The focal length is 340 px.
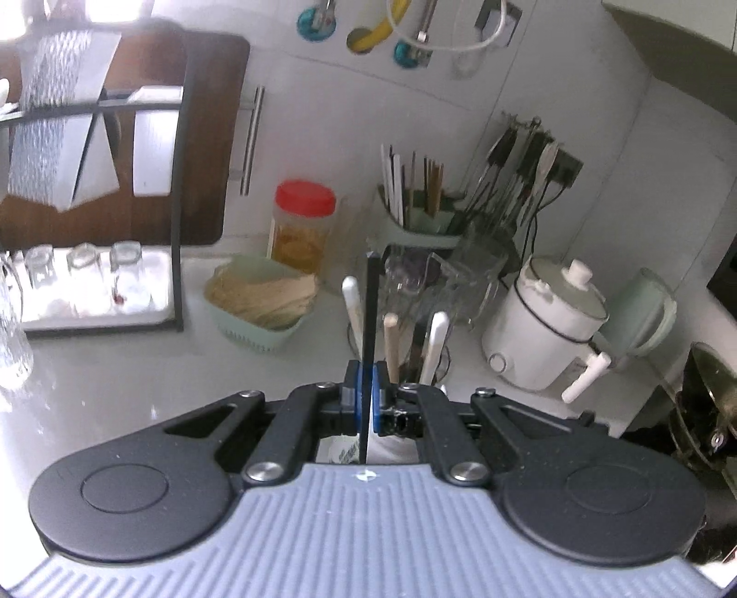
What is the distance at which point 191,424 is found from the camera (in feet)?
0.243

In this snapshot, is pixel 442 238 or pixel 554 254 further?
pixel 554 254

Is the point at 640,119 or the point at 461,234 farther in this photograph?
the point at 640,119

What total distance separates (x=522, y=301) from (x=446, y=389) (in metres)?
0.178

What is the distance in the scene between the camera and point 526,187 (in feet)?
1.933

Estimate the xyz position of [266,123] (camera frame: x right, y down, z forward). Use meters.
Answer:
(-0.144, -0.240, 0.438)

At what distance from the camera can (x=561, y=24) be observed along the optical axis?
473 mm

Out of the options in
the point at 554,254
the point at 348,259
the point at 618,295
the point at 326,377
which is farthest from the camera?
the point at 554,254

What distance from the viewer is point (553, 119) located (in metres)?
0.642

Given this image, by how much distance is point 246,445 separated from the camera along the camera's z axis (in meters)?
0.076

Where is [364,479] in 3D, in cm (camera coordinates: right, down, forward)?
(-0.1, 3.5, 5.8)

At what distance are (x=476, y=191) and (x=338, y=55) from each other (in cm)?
35.9

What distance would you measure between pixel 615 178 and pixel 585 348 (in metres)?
0.738

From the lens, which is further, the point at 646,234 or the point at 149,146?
the point at 646,234

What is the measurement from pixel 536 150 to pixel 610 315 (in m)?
0.450

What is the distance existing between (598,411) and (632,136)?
2.812ft

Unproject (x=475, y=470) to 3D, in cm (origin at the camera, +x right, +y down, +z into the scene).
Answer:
(2.1, 3.5, 5.8)

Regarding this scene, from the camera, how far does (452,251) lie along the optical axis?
23.86 inches

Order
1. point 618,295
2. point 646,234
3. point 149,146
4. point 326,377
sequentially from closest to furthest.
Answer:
point 149,146 < point 326,377 < point 618,295 < point 646,234

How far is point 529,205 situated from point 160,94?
64.6 cm

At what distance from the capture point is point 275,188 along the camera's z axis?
51.5 centimetres

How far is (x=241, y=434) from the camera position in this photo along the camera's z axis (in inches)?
2.98

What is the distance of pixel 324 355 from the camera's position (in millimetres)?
467
